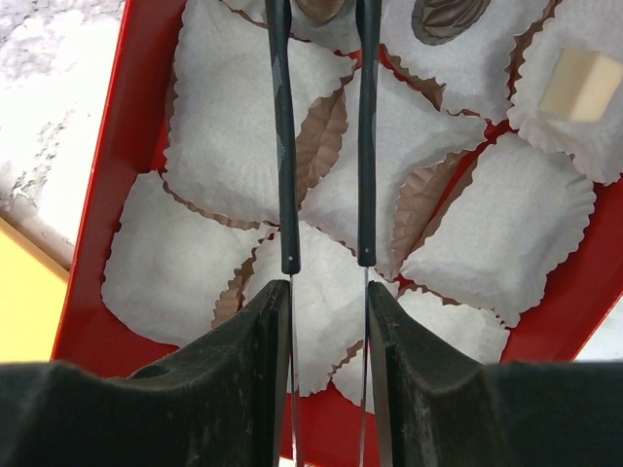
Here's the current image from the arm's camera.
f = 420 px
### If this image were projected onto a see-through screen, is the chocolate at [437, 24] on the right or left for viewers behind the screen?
left

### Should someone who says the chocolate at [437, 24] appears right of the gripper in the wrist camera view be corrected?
no

